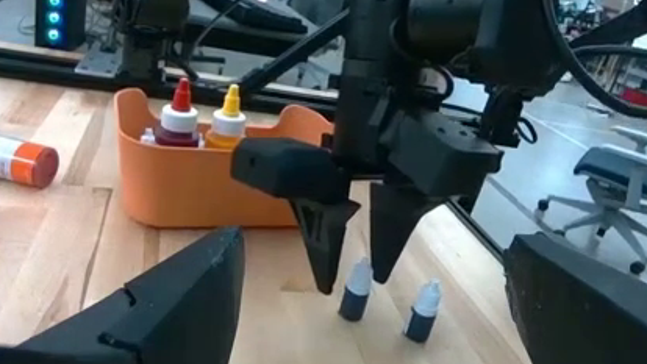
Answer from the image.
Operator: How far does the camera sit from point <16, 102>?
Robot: The depth is 58.8 cm.
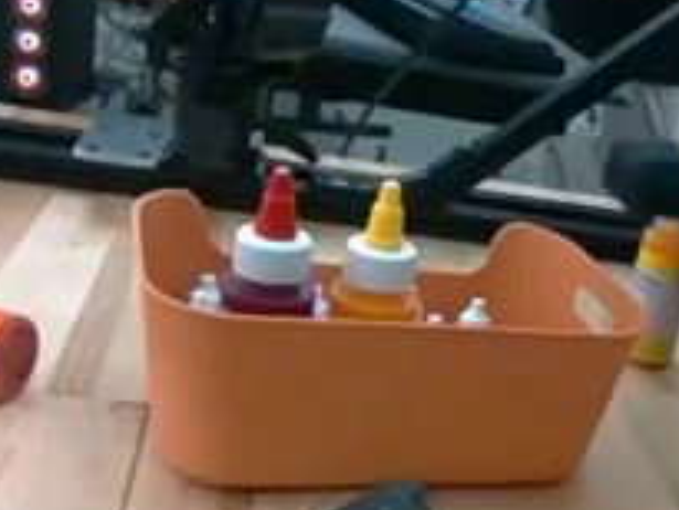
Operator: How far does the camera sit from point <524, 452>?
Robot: The depth is 45.4 cm.
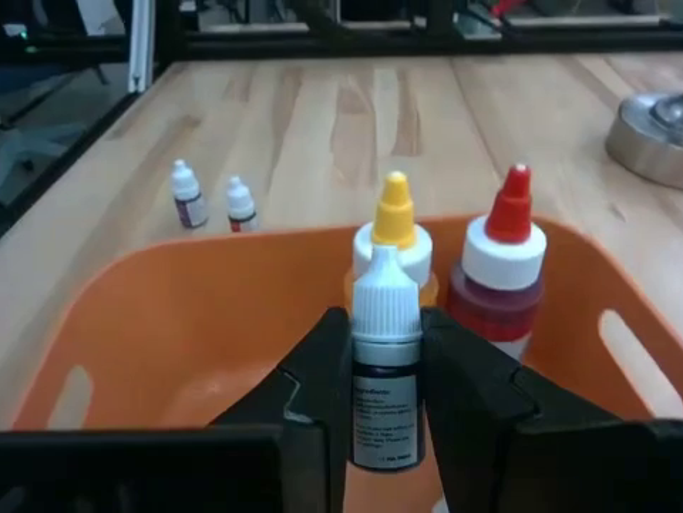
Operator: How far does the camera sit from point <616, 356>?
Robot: The depth is 17.2 cm.
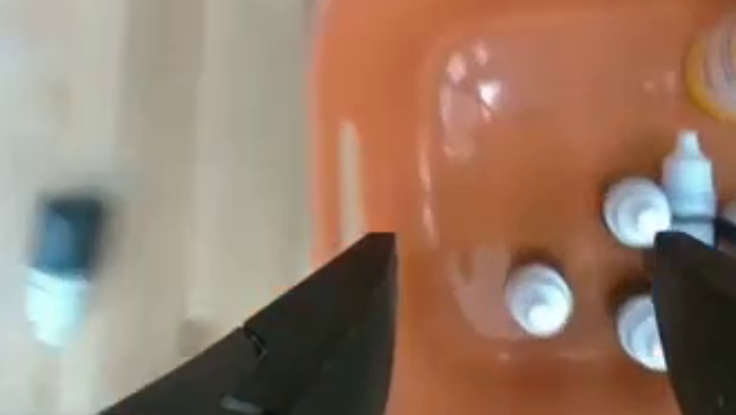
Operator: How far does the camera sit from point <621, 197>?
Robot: The depth is 19.9 cm.
